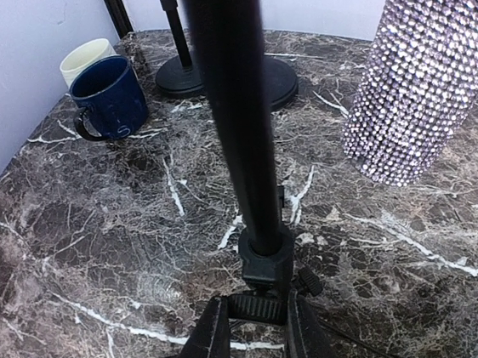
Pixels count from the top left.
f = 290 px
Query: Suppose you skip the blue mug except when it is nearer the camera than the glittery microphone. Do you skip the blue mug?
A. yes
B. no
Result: A
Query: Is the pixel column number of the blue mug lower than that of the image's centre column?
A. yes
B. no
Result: A
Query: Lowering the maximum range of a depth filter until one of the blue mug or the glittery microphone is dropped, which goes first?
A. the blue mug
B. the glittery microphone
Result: A
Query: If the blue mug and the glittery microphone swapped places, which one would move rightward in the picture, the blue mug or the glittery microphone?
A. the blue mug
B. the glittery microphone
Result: A
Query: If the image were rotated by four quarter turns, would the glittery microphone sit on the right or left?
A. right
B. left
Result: A
